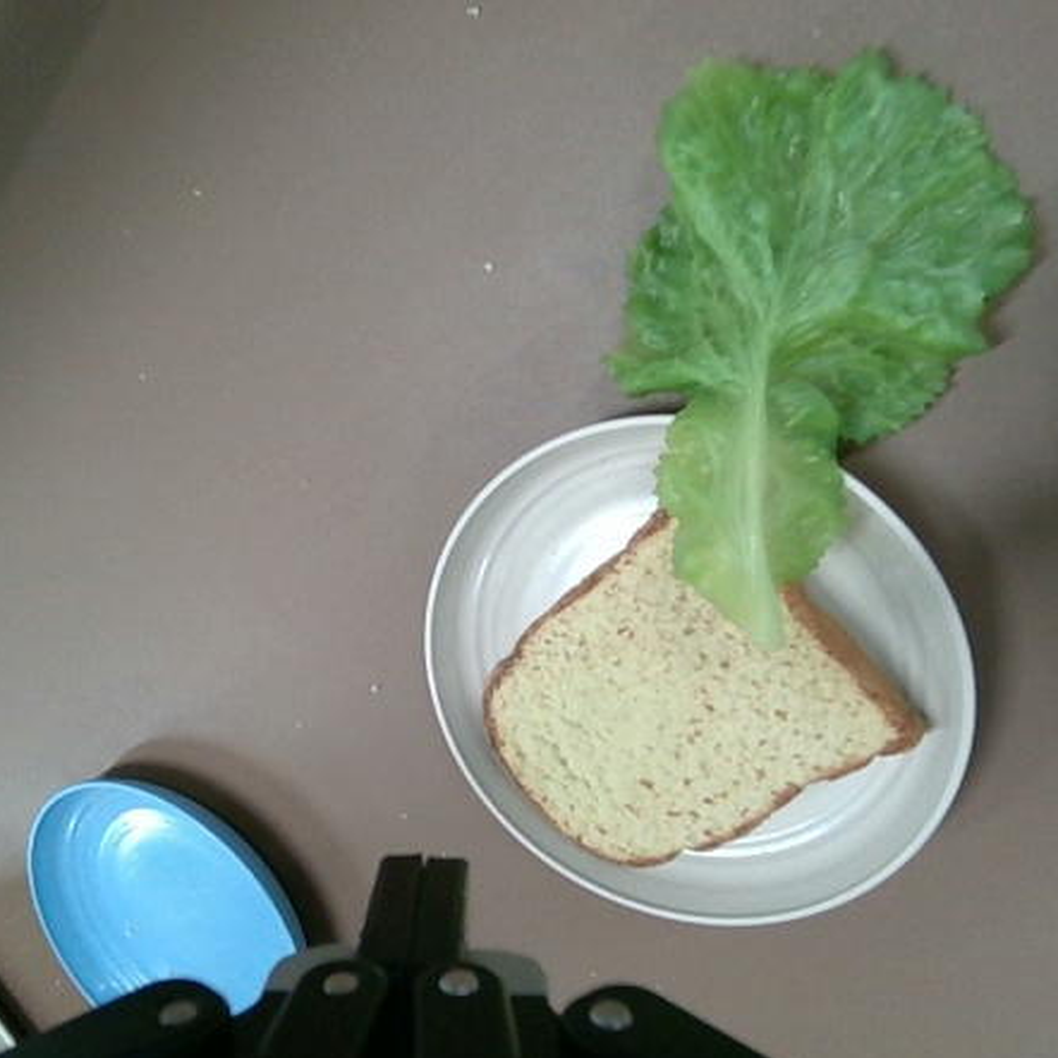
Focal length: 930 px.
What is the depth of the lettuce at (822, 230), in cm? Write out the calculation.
Actual size ~ 13.7 cm
Opposite edges: (658, 470), (925, 81)
Size in pixels = sqrt((925 - 658)**2 + (470 - 81)**2) = 472 px
Depth = focal length * actual size / size in pixels = 930 * 13.7 / 472 = 27.0 cm
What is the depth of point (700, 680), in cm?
32.6
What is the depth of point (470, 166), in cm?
33.6
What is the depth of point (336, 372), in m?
0.387
